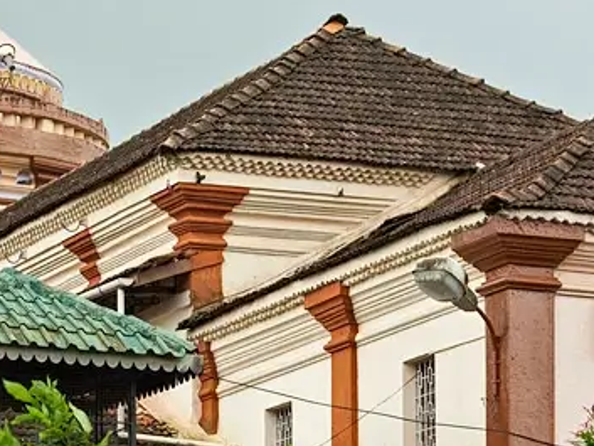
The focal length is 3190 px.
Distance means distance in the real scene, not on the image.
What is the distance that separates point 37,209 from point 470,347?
9.39 meters

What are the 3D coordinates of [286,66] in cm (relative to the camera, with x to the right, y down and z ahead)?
(-11, -170, 3455)

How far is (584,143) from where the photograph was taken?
93.4ft

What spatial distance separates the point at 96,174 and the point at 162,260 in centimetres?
294

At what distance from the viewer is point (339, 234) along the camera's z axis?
32842 millimetres

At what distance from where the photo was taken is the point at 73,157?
50.5 m

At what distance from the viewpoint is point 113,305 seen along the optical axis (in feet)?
107

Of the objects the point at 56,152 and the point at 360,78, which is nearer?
the point at 360,78

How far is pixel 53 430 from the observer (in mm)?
17547

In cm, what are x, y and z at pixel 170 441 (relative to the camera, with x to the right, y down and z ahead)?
(-121, 209, 3046)

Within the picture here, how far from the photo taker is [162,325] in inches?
1301

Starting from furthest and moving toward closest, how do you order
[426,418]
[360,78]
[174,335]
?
[360,78] → [426,418] → [174,335]

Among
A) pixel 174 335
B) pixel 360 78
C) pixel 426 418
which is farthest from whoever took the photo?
pixel 360 78

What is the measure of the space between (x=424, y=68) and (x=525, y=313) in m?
8.96

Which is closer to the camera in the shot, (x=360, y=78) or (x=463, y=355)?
(x=463, y=355)

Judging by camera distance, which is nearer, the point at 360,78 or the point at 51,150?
the point at 360,78

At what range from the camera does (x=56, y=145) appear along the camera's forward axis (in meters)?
50.4

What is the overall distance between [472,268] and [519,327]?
2.64 ft

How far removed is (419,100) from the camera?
114ft

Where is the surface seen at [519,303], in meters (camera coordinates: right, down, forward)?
(1.87, 0.68, 26.87)

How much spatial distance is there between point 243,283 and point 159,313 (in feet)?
3.84

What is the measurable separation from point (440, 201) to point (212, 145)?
308 cm

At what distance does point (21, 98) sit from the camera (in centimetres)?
5034
